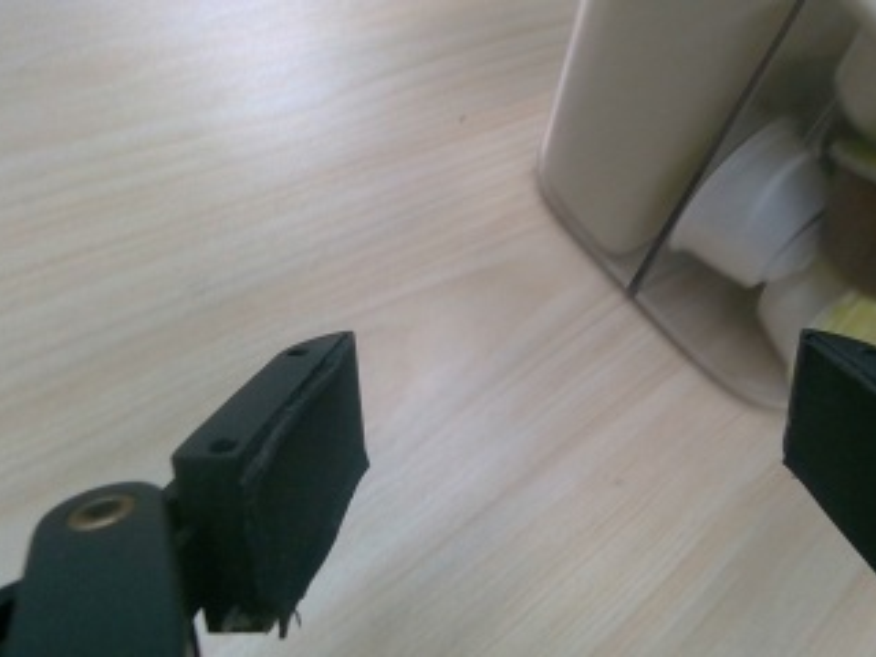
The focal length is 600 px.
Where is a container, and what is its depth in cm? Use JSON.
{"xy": [743, 206], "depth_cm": 17.3}
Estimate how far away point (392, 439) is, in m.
0.17
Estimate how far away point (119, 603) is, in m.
0.05
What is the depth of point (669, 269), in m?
0.23
